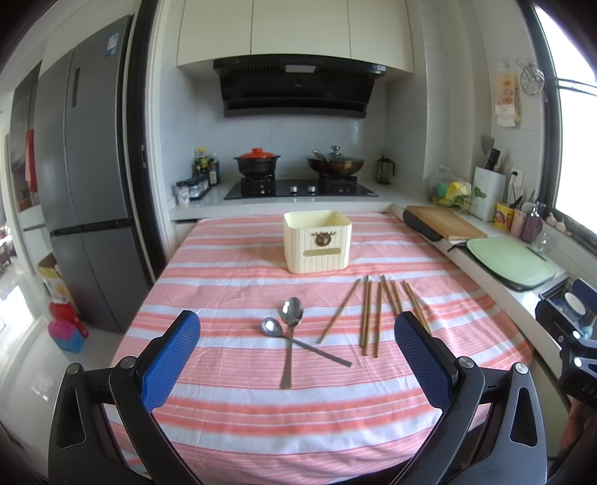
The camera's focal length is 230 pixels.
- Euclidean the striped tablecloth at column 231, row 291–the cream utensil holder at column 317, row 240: 9.3 inches
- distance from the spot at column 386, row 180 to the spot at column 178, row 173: 49.5 inches
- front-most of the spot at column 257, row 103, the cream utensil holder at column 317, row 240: the cream utensil holder at column 317, row 240
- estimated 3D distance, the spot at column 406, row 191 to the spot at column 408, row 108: 20.1 inches
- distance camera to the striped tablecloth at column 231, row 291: 20.2 inches
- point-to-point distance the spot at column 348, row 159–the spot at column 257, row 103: 25.1 inches
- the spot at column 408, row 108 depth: 41.3 inches
